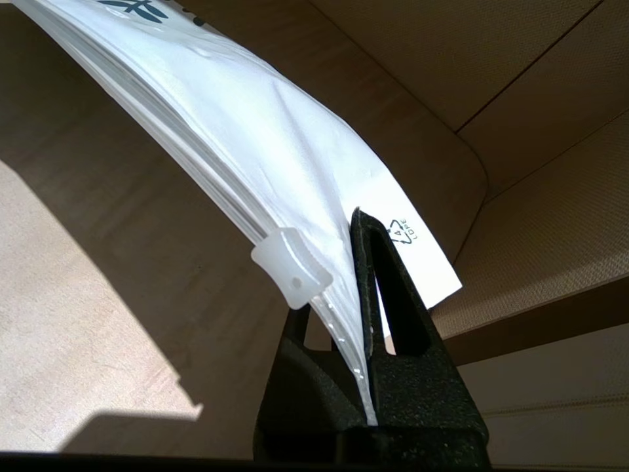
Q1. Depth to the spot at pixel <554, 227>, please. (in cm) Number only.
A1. 18.9

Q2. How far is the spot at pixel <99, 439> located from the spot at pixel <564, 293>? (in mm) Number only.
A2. 168

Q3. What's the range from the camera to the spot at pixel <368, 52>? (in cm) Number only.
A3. 30.5

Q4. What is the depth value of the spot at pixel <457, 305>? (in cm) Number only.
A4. 21.3

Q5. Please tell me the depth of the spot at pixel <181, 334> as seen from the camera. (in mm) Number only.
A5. 169

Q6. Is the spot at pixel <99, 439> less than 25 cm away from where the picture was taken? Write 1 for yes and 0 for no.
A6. 1

